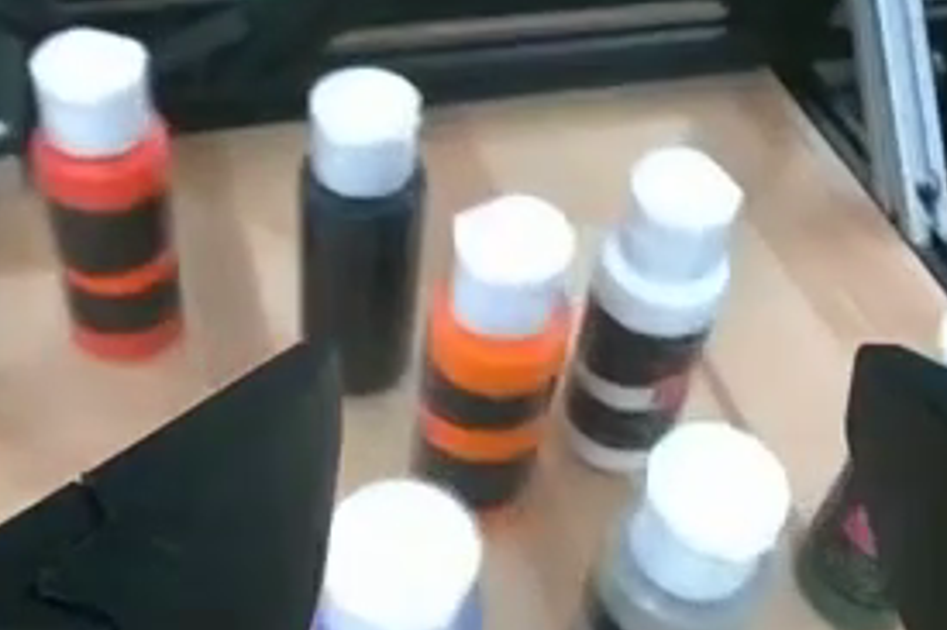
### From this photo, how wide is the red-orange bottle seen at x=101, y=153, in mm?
30 mm

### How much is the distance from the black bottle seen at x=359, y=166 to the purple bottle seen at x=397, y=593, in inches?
5 in

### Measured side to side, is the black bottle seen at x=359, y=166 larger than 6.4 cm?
No

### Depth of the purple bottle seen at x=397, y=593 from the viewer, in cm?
18 cm

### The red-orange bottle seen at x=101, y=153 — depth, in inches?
11 in

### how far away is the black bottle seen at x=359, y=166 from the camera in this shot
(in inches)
11 in

